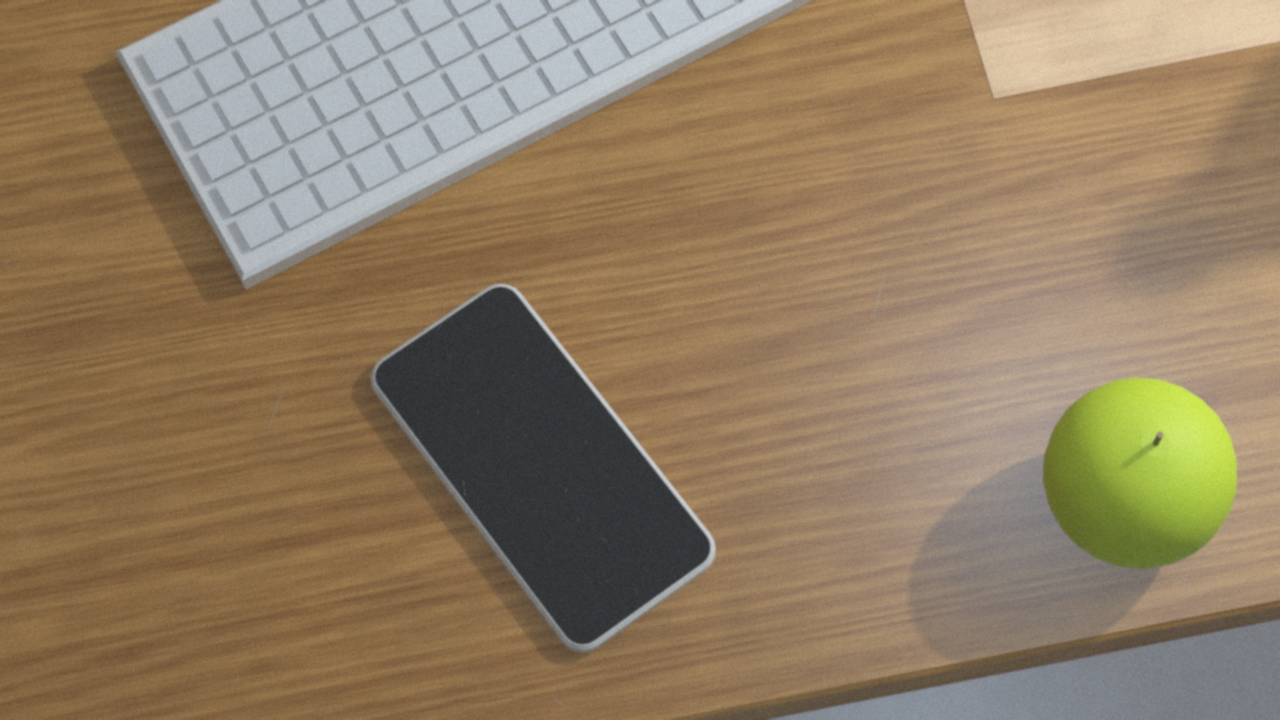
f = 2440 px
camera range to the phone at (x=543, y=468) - 103 centimetres
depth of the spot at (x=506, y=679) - 100 centimetres
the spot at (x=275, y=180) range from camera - 107 centimetres
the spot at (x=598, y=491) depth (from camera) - 103 centimetres
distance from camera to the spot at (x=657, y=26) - 110 centimetres
